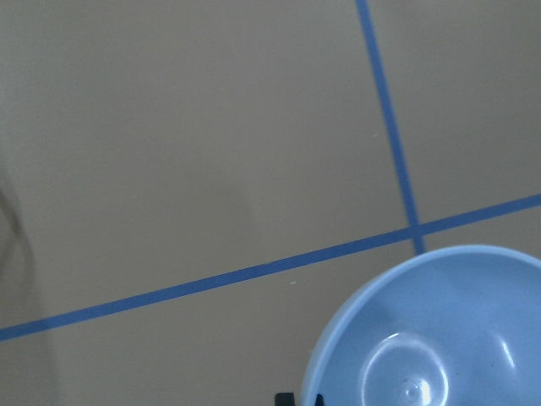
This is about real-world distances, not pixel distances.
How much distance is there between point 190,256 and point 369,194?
0.172 metres

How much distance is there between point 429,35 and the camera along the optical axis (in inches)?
14.42

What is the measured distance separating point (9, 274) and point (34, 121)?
0.137 metres

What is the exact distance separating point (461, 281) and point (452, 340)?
0.033 meters

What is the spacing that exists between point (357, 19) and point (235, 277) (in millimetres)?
264

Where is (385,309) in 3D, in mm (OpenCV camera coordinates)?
(59, 54, 200)

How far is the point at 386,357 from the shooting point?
205mm

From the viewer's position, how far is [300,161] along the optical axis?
357mm

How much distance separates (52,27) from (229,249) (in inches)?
10.09

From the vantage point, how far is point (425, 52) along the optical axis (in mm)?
366

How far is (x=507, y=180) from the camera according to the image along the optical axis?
36.5 cm

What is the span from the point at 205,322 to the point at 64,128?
0.214m

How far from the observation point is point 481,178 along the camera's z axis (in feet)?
1.193

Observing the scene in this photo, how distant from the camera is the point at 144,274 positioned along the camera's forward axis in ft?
1.142

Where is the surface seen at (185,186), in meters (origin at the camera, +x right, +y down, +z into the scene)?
(-0.076, -0.016, 0.352)

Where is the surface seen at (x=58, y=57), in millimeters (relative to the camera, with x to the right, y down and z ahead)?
(-190, -133, 352)

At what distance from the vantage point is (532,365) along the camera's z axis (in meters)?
0.188

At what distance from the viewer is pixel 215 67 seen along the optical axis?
35.7 centimetres
